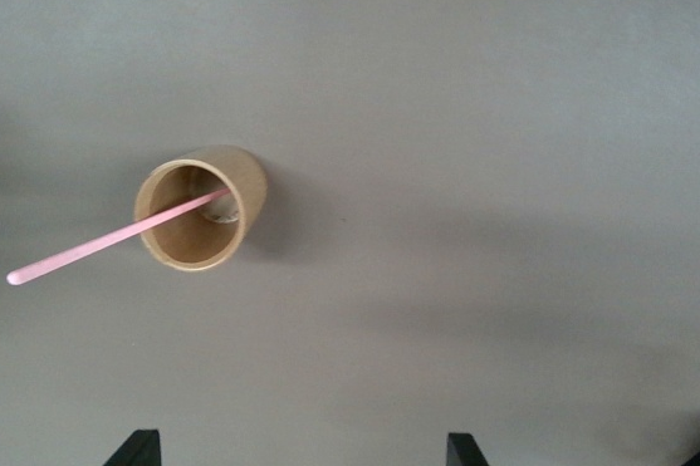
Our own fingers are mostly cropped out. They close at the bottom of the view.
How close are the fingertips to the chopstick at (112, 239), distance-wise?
8.3 in
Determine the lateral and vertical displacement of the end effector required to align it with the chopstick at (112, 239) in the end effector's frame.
left 5.2 in, then up 2.4 in
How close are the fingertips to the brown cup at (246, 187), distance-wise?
9.9 in
